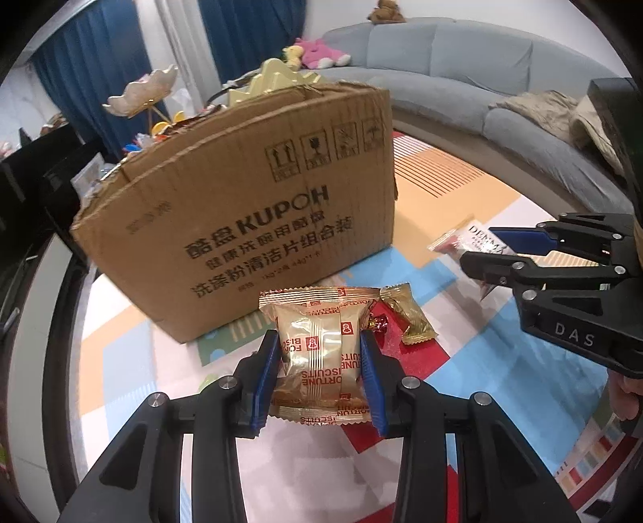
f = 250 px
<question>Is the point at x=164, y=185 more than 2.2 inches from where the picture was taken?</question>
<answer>yes</answer>
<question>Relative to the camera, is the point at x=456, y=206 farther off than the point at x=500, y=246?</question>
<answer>yes</answer>
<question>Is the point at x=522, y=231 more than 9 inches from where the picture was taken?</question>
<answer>no</answer>
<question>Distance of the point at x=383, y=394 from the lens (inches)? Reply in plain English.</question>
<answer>The image puts the point at x=383, y=394 at a depth of 3 inches.</answer>
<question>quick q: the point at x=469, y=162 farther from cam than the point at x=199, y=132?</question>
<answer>yes</answer>
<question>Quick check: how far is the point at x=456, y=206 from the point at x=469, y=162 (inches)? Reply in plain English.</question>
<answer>The vector from the point at x=456, y=206 to the point at x=469, y=162 has a length of 31 inches.</answer>
